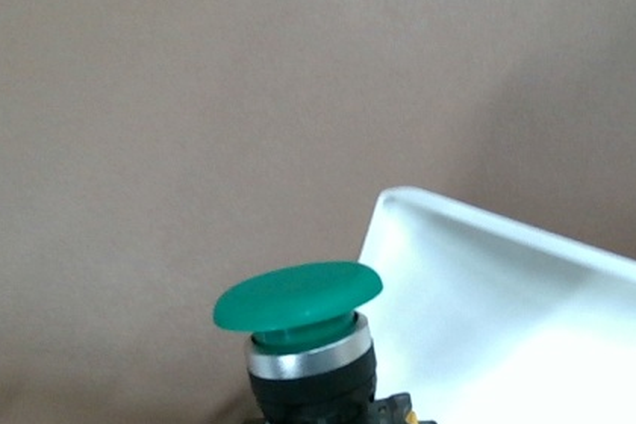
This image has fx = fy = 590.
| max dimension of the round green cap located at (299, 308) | 3.8 centimeters |
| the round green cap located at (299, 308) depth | 13.2 centimeters |
